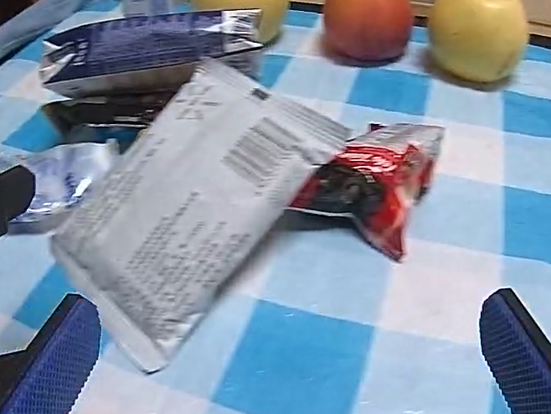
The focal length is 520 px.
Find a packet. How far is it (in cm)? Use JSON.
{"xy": [208, 177], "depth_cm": 23.4}
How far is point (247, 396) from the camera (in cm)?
19.5
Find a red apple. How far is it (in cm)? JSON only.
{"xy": [367, 11], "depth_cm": 37.3}
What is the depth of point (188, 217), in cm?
22.6
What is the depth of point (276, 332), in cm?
22.0
